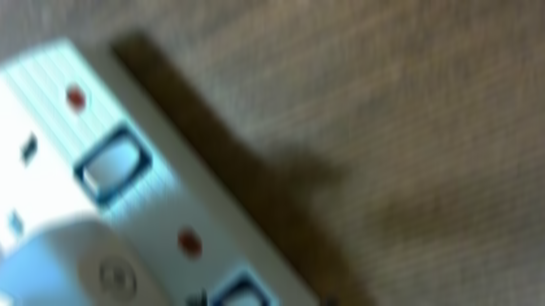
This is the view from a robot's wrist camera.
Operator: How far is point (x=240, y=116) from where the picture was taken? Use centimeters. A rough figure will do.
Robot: 12
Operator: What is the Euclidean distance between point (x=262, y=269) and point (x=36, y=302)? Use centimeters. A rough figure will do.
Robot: 5
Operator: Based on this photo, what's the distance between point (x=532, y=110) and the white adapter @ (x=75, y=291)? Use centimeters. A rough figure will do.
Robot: 11
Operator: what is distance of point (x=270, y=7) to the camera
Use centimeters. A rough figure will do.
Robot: 12
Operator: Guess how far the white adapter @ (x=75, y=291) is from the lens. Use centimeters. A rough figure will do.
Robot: 8
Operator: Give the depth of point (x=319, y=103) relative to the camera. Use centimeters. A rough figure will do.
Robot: 11
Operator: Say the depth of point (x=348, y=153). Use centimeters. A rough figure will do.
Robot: 11
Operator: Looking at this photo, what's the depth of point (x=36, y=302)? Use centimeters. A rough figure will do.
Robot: 8
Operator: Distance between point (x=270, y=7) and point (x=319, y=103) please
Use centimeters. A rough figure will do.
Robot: 3
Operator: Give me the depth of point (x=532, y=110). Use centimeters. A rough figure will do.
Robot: 10
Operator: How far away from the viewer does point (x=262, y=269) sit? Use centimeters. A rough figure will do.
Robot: 11
